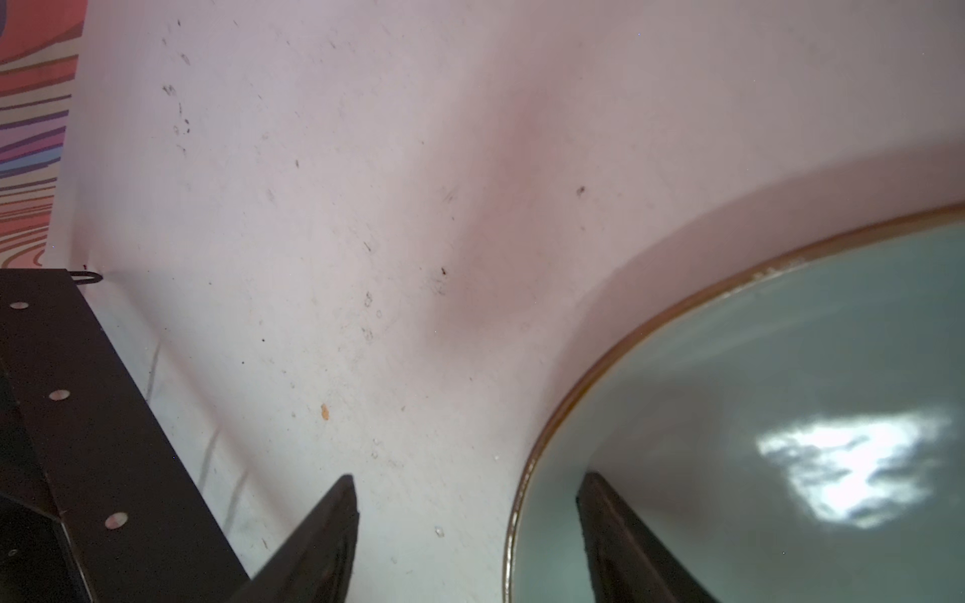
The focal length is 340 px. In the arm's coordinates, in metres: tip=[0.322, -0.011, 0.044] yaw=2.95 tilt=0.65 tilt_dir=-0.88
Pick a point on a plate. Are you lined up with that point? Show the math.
Plate: at (769, 417)
Spot straight below the gripper: (504, 443)
Error right in the picture ≈ 0.070 m
Error up in the picture ≈ 0.026 m
Picture right, in the arm's axes = (cos(yaw), sin(yaw)) = (cos(2.95), sin(2.95)) = (-0.982, 0.190)
Picture up, in the arm's axes = (-sin(yaw), cos(yaw)) = (-0.190, -0.982)
Move = error right × picture right + error up × picture up = 0.070 × (-0.982, 0.190) + 0.026 × (-0.190, -0.982) = (-0.074, -0.012) m
Goal = tip + move = (0.322, -0.011) + (-0.074, -0.012) = (0.248, -0.023) m
Length of the move = √((-0.074)² + (-0.012)²) = 0.075 m
Lined up (within 0.02 m)? 0.075 ≥ 0.02, so no
